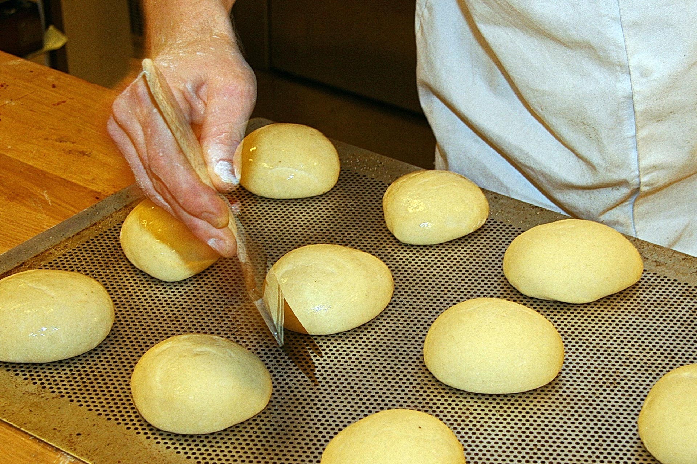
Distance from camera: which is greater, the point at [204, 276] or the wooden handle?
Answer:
The point at [204, 276].
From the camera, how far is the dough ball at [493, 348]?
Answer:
Approx. 31.8 inches.
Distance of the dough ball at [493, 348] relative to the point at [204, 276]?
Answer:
Approx. 9.5 inches.
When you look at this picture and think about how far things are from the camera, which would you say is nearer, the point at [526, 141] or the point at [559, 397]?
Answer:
The point at [559, 397].
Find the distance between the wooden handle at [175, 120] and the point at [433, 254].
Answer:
Approx. 10.5 inches.
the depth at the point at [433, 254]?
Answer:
Approx. 36.6 inches.
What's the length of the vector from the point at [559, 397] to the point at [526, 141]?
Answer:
Approx. 9.2 inches.
